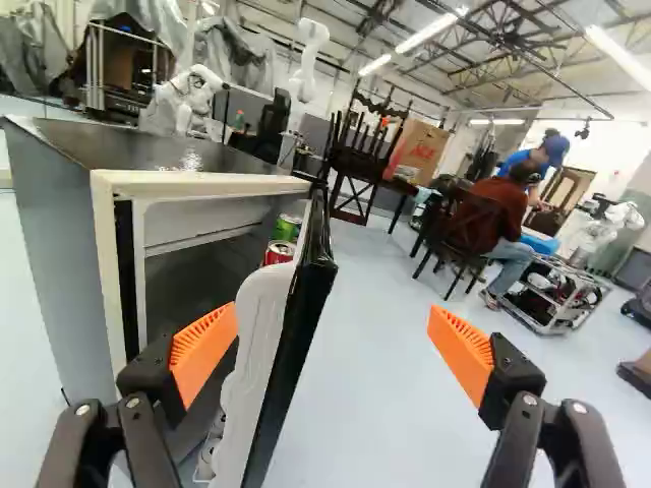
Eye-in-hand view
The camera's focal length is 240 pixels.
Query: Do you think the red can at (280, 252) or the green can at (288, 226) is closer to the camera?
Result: the red can
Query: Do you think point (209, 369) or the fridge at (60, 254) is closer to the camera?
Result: point (209, 369)
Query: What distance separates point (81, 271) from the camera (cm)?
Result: 33.9 cm
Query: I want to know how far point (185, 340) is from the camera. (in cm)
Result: 13.4 cm
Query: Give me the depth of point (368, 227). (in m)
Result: 3.461 m
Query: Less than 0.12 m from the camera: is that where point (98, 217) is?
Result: no
